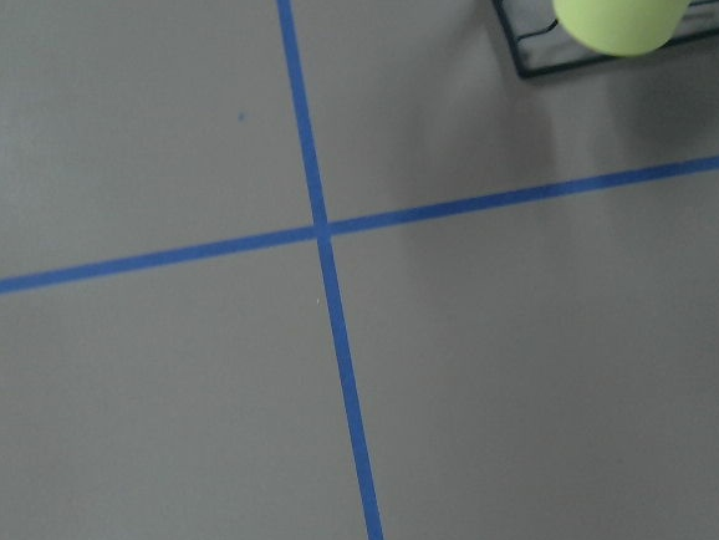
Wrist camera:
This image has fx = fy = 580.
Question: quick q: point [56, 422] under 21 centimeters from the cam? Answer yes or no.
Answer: No

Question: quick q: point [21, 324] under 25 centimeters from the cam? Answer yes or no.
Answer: No

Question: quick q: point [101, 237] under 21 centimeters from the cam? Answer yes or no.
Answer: No

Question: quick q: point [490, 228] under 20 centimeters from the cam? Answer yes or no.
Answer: No

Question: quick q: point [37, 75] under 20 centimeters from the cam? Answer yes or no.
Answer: No

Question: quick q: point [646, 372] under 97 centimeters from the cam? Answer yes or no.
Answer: Yes

